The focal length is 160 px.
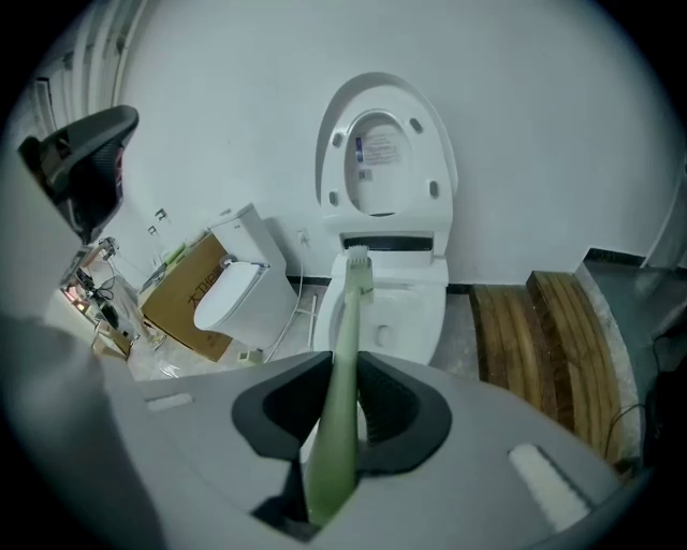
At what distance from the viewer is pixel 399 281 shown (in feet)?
1.697

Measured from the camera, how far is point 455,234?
2.029 feet

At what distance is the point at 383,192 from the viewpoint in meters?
0.489

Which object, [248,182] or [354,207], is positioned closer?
[354,207]

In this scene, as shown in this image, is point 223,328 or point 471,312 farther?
point 471,312

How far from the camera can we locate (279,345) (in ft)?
2.931

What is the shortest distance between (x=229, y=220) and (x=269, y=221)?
241 millimetres

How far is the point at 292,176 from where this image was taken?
0.637 metres

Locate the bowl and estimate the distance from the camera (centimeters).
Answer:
(413, 312), 56.1 centimeters

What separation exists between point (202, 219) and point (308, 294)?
1.082 m

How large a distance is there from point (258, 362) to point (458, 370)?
41.32 inches

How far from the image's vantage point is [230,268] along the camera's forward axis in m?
0.874

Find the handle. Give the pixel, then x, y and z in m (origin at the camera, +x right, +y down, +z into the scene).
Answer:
[339,397], at (-0.004, 0.078, 0.086)

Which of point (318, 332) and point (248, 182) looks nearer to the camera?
point (318, 332)

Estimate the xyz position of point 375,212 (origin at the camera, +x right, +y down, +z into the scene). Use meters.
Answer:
(0.096, -0.205, 0.528)

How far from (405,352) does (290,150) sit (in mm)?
873

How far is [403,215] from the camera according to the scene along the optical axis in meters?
0.426

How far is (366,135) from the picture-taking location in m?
0.407

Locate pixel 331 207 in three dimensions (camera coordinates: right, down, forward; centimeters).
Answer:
(-5.0, -20.5, 49.1)
